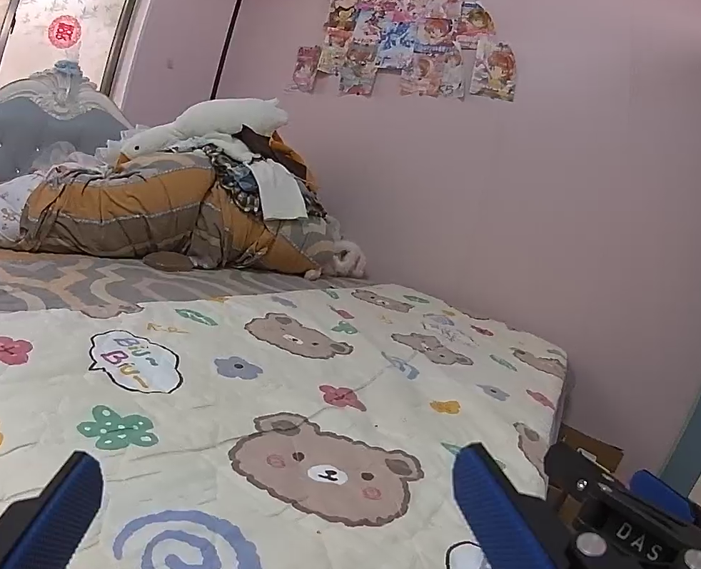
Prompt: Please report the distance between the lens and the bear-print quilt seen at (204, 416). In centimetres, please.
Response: Around 52.1 cm.

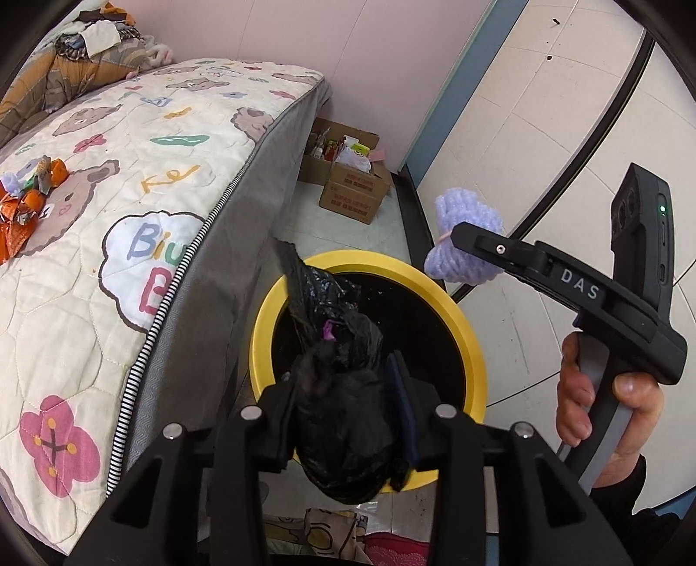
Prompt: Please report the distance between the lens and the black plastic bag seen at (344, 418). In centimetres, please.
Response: Around 7.3 cm.

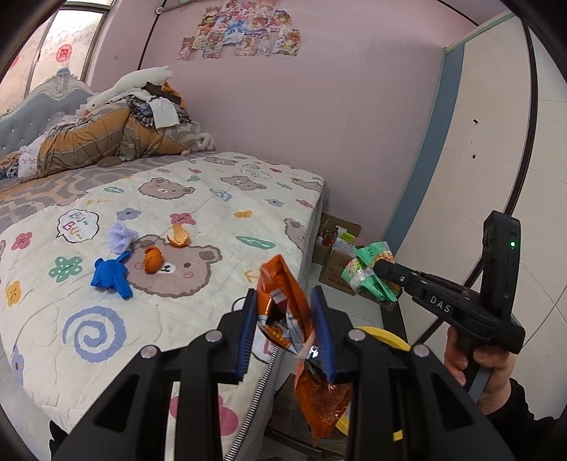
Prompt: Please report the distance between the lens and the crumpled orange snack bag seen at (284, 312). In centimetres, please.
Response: Around 11.0 cm.

